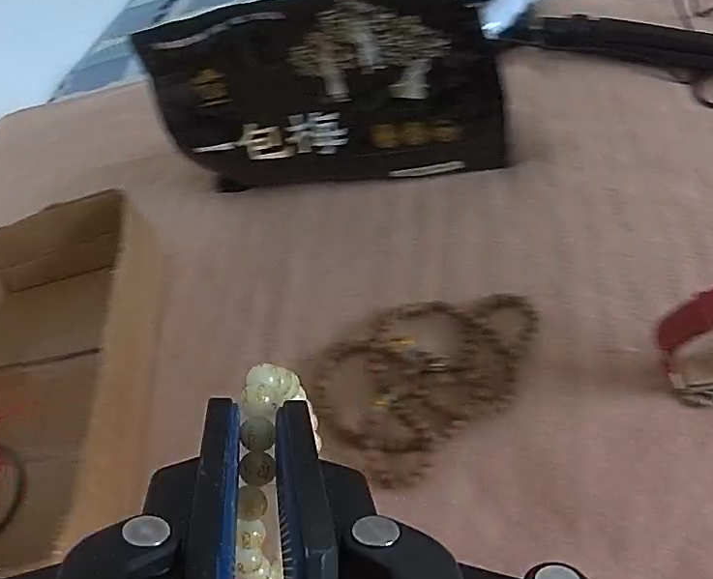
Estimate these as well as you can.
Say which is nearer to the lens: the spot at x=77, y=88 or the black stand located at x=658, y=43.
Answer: black stand located at x=658, y=43
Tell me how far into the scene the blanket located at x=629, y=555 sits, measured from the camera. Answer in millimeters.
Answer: 226
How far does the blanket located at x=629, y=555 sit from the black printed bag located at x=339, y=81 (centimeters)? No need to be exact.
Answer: 31
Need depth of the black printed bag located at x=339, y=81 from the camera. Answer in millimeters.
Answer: 362
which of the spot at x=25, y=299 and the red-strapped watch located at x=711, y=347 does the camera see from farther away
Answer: spot at x=25, y=299
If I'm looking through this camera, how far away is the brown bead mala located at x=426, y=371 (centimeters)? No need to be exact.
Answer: 31
